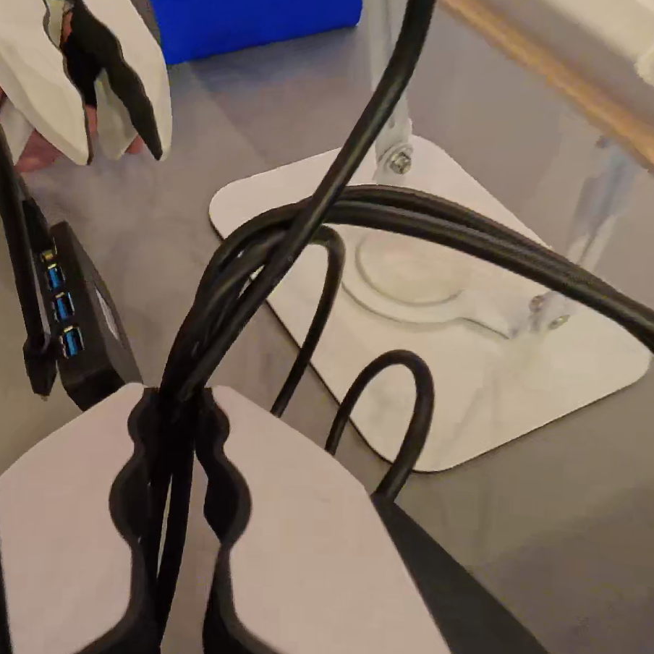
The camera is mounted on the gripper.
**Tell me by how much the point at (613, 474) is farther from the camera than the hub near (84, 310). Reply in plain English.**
Taking the hub near (84, 310) as the reference, the point at (613, 474) is farther away by 14.0 cm.

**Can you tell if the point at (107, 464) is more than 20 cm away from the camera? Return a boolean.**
False

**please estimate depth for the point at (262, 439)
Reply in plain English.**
The distance between the lens and the point at (262, 439) is 10.6 cm.

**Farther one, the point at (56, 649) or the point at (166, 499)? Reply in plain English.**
In this photo, of the point at (56, 649) and the point at (166, 499), the more distant one is the point at (166, 499).

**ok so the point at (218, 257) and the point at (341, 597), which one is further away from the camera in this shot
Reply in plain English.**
Comparing the point at (341, 597) and the point at (218, 257), the more distant object is the point at (218, 257).

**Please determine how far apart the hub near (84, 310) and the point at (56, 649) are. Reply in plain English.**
The Euclidean distance from the hub near (84, 310) to the point at (56, 649) measures 12.4 cm.

